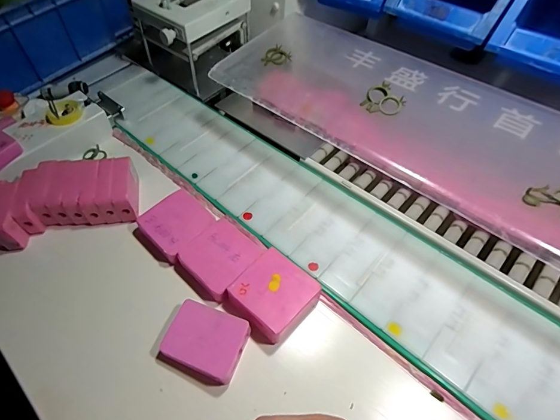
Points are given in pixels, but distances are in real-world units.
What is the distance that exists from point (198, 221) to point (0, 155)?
250 mm

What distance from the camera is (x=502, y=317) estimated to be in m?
0.353

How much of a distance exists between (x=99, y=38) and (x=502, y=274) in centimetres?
68.8

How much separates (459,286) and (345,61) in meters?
0.277

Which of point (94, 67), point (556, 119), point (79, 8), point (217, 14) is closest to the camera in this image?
point (556, 119)

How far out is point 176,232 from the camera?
38.0cm

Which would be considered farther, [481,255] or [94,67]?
[94,67]

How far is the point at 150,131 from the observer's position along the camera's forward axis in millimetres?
496

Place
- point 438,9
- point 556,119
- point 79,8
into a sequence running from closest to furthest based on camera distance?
point 556,119, point 438,9, point 79,8

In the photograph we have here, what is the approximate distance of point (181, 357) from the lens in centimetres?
31.2

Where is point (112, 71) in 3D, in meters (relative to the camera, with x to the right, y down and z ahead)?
(-0.298, -0.246, 0.602)

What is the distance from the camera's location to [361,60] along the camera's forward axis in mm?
436

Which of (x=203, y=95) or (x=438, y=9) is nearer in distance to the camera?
(x=438, y=9)

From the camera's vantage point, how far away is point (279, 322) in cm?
32.1

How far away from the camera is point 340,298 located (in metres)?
0.362

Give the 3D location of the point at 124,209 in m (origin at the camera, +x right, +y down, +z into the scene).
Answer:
(-0.178, -0.001, 0.387)

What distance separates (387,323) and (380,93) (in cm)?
23.4

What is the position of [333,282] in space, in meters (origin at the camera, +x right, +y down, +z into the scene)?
(0.053, 0.074, 0.370)

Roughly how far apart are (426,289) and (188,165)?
31.1 centimetres

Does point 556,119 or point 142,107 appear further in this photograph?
point 142,107

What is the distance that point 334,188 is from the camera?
1.456 ft

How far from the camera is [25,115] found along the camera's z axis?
45.4 cm

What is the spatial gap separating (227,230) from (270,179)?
0.092 metres
